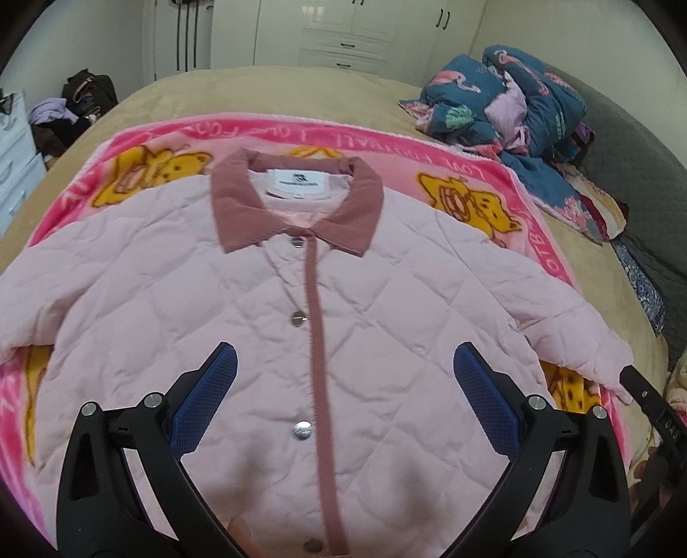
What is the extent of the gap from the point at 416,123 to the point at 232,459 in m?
0.944

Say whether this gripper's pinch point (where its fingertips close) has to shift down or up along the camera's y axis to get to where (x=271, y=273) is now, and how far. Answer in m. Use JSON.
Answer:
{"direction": "up", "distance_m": 0.035}

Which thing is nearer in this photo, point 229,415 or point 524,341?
point 229,415

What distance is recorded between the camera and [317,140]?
1.606ft

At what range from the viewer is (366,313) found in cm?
25.3

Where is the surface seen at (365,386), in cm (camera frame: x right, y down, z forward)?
(1.8, 9.4, 20.7)

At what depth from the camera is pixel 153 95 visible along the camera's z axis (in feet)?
2.206

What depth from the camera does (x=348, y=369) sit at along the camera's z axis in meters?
0.215

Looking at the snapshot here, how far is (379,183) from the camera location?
14.38 inches

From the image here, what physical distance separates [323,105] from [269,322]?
2.434 ft

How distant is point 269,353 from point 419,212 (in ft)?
0.912

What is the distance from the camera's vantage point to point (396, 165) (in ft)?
1.575

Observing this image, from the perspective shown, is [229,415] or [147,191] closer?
[229,415]

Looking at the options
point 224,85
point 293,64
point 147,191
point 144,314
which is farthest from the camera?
point 293,64

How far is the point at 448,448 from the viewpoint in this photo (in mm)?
176

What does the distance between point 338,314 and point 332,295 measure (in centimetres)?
2.1

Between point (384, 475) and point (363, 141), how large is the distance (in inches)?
22.32

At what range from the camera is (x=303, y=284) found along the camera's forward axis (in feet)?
0.855

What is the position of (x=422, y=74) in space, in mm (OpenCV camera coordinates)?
(776, -1951, 1972)

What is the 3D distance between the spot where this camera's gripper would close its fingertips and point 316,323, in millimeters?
111

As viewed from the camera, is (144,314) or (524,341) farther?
(524,341)

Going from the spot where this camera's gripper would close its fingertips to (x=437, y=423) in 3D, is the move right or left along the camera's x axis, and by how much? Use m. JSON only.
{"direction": "right", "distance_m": 0.081}

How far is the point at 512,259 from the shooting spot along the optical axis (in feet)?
1.100

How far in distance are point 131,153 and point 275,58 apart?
214.2cm

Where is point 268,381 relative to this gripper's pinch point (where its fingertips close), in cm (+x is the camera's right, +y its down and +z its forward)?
(-6.0, 5.2, 6.4)

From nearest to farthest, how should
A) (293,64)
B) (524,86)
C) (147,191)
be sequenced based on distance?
1. (147,191)
2. (524,86)
3. (293,64)

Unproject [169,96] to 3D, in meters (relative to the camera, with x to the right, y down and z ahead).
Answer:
(-0.648, -0.661, 0.660)
